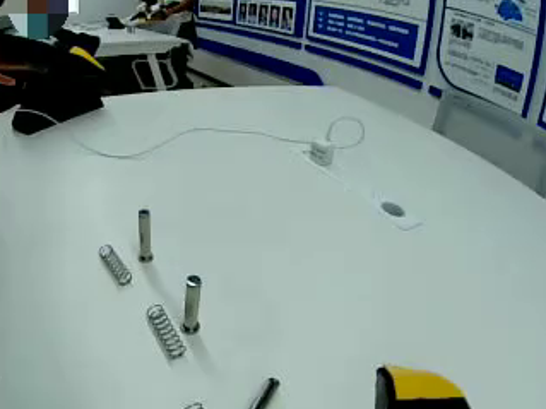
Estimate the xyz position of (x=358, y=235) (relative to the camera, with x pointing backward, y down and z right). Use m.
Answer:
(-0.464, 0.039, 0.113)

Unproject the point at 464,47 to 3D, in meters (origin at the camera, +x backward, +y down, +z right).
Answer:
(-1.821, -0.913, 1.217)

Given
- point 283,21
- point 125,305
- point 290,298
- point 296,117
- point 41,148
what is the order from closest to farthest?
point 125,305 → point 290,298 → point 41,148 → point 296,117 → point 283,21

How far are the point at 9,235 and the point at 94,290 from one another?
14.6 centimetres

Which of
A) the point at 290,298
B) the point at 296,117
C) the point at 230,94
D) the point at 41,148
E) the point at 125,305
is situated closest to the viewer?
the point at 125,305

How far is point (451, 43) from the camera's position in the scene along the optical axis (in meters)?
1.888

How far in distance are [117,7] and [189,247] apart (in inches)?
183.84

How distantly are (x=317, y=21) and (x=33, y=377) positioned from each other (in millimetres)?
3078

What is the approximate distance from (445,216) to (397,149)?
279mm

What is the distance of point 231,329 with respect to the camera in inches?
11.80

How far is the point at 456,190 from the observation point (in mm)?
664

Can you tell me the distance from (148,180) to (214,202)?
0.359ft

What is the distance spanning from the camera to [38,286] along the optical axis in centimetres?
28.4

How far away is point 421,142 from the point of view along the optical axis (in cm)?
89.8

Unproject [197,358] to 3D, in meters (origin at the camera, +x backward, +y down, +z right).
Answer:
(-0.266, 0.124, -0.055)

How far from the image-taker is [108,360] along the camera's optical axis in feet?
0.796

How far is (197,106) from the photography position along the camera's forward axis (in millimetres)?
832

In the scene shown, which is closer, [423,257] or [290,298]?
[290,298]

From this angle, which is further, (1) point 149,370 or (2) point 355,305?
(2) point 355,305

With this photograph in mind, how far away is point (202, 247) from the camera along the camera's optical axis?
0.389 meters

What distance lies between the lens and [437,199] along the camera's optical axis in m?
0.610

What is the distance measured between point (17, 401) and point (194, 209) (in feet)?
1.018
